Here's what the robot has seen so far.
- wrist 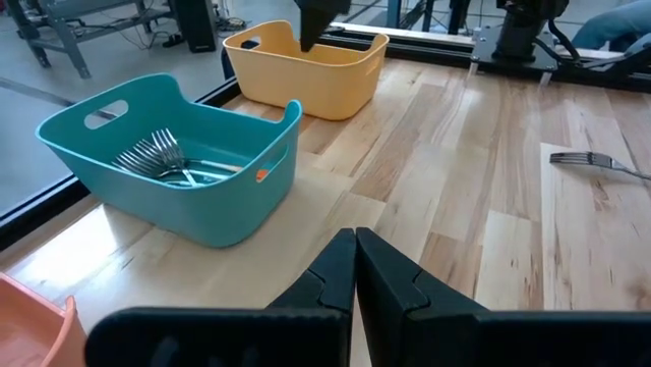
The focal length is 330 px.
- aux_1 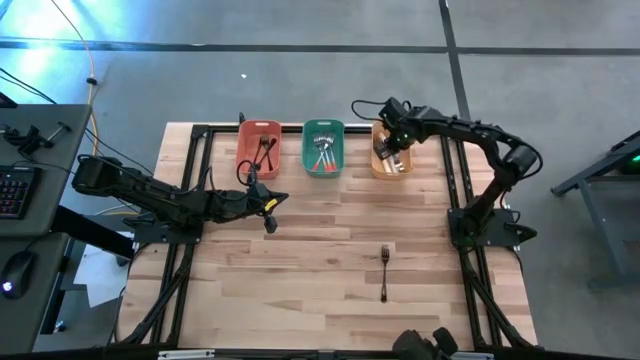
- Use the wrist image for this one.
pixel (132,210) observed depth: 27.7 cm
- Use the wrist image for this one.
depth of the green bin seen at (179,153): 35.6 cm
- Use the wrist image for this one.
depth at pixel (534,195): 31.0 cm
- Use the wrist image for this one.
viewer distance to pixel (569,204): 29.9 cm
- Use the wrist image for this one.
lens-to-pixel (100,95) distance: 31.5 cm
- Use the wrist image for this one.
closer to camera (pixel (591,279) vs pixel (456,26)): Pixel (591,279)
